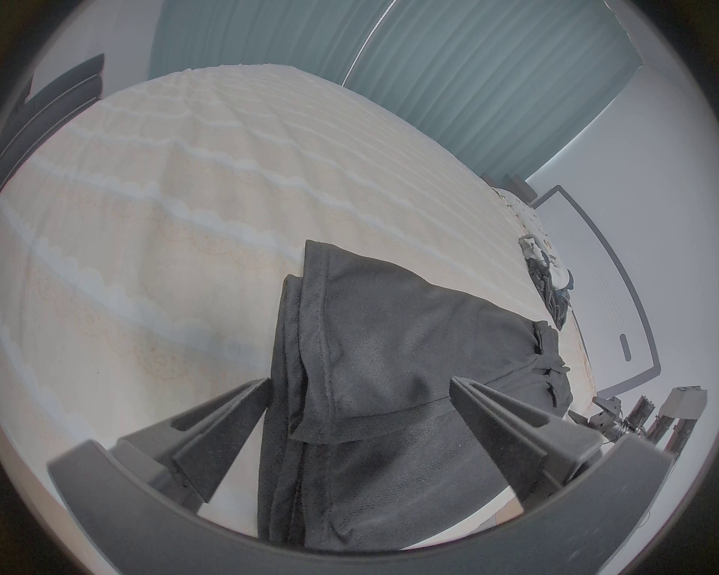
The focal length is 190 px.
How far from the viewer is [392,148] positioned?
38.0 cm

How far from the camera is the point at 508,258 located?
1.403 ft

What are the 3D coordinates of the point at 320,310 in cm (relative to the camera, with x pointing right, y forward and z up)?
(-2.2, 10.9, -1.3)

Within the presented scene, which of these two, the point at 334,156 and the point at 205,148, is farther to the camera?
the point at 334,156

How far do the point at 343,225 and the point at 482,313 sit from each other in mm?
181

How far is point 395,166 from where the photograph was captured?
12.51 inches

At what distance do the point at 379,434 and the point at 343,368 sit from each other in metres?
0.043

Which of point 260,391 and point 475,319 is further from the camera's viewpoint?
point 475,319

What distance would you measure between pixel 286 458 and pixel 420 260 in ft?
0.669

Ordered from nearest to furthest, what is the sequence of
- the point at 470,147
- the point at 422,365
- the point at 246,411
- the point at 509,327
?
the point at 246,411 < the point at 422,365 < the point at 509,327 < the point at 470,147

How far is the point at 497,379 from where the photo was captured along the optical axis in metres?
0.163

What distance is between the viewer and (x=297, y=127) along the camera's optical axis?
231mm

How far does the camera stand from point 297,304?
4.36 inches

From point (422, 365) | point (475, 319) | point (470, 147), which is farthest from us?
point (470, 147)

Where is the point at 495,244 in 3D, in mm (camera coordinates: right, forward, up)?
(339, 413, 105)

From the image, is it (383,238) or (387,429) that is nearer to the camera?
(387,429)

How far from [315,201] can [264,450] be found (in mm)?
186

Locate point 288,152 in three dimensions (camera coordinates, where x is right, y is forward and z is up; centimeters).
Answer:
(-8.0, 18.7, 15.4)

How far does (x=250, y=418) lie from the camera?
0.226ft

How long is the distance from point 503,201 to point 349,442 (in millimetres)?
1546

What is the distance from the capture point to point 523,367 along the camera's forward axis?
0.194m

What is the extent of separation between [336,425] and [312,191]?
0.189m

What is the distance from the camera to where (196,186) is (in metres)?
0.116
